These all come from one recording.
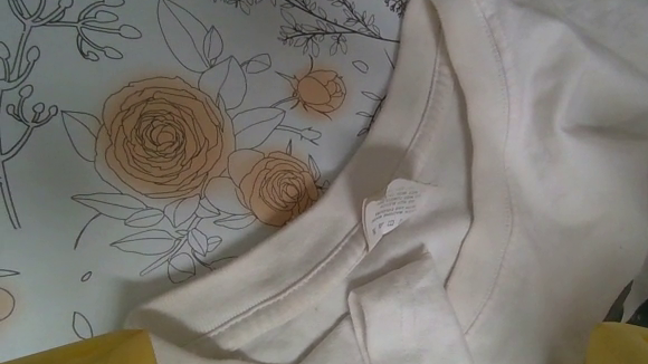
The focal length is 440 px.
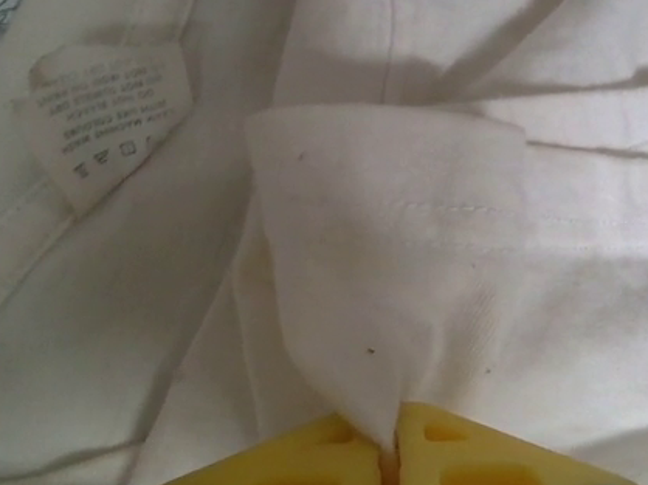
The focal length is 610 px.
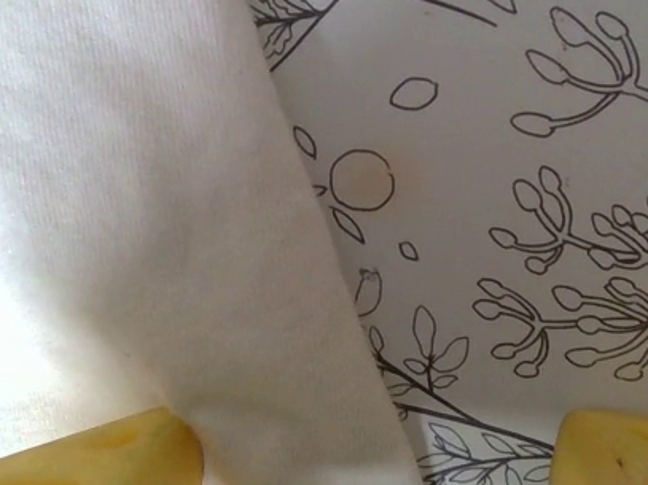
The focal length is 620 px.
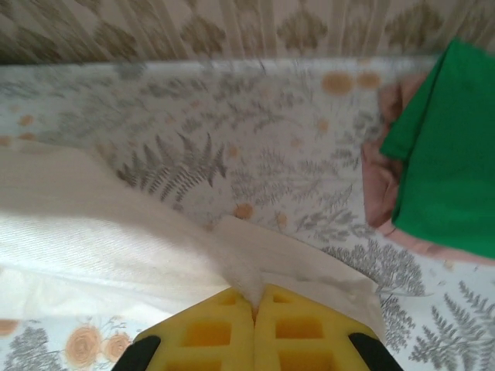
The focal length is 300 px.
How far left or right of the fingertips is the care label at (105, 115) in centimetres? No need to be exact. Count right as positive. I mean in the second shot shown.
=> -5
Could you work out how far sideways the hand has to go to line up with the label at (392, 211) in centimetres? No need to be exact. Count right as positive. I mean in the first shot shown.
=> +1
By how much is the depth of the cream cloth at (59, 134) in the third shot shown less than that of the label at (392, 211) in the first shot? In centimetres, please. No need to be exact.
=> 9
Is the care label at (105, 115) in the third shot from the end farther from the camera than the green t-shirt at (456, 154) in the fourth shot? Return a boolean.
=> False
